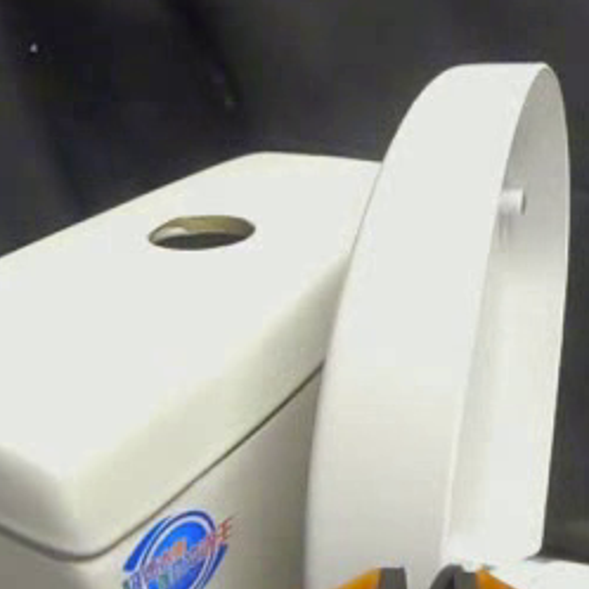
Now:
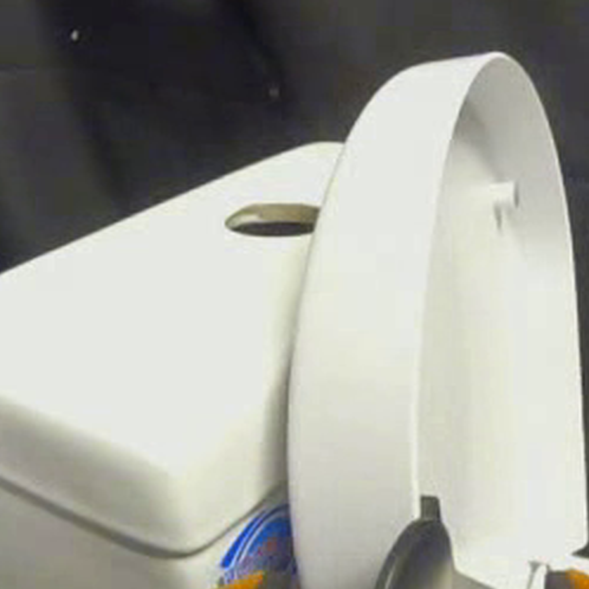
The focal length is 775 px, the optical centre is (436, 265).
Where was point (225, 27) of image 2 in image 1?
[179, 36]
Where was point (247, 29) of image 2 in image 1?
[201, 39]
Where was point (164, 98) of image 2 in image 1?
[120, 108]
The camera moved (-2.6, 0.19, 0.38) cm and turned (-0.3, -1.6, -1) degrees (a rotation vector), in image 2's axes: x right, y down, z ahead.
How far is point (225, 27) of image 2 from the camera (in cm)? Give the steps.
Same point in image 1: (179, 36)
Lens distortion: too large to triangulate
Depth ≈ 83.8 cm
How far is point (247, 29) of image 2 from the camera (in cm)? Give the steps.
Same point in image 1: (201, 39)
Lens distortion: too large to triangulate
Depth ≈ 84.0 cm
